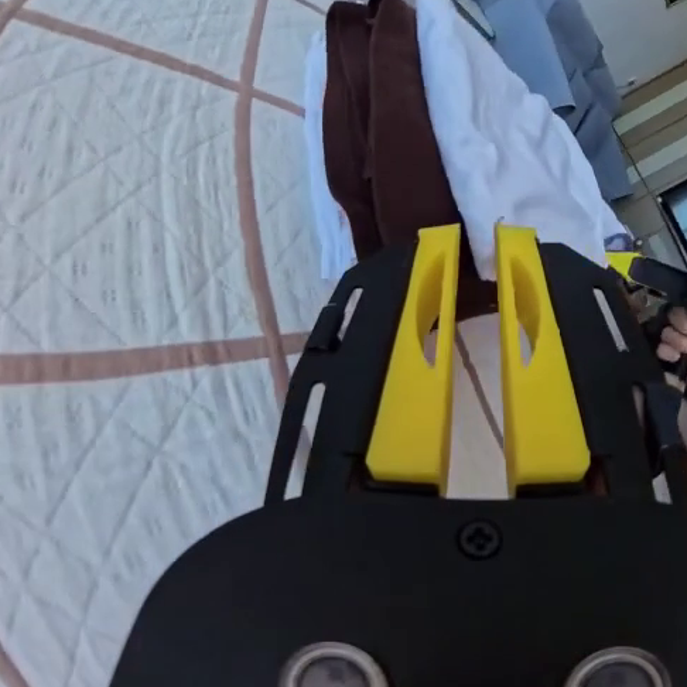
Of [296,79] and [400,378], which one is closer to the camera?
[400,378]

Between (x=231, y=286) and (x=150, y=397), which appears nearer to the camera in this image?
(x=150, y=397)

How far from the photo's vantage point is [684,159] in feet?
7.200

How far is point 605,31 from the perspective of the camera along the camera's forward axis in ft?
5.563

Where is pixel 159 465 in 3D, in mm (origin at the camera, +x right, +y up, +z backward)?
(-92, -62, -190)

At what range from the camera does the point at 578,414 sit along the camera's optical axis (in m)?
0.066

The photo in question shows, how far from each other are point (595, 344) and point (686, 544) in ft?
0.152

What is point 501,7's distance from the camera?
1362 millimetres

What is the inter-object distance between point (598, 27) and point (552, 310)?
9.978 ft

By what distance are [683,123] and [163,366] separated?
12.847 ft

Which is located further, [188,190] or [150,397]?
[188,190]

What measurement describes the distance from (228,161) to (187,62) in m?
0.094

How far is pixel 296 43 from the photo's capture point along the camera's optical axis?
1.129ft

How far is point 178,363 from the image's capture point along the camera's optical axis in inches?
8.33

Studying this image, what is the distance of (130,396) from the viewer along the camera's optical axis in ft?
0.626

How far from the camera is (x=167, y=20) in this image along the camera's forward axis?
0.793 ft

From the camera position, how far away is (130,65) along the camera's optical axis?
0.219 metres

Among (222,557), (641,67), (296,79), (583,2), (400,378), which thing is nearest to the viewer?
(222,557)

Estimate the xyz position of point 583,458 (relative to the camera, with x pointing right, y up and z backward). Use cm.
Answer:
(4.0, -2.3, -6.1)

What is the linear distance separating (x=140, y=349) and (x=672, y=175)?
375.8 centimetres

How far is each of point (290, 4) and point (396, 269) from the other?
17.56 inches

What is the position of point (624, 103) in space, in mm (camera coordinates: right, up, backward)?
(2452, 2081, -2454)

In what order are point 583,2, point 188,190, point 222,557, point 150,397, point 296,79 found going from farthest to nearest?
point 583,2, point 296,79, point 188,190, point 150,397, point 222,557
